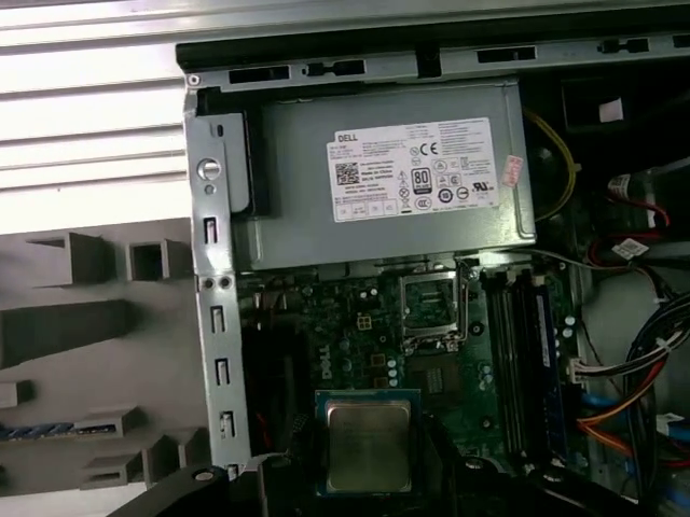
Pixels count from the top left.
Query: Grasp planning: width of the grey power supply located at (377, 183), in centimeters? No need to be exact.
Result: 8 centimeters
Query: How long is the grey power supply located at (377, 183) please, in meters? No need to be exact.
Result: 0.14 meters
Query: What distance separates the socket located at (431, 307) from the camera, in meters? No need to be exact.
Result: 0.34 meters
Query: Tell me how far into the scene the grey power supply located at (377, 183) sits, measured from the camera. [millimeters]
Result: 198 millimeters
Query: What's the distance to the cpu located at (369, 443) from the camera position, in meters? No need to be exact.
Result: 0.15 meters
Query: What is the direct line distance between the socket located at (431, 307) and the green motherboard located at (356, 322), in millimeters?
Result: 61 millimeters
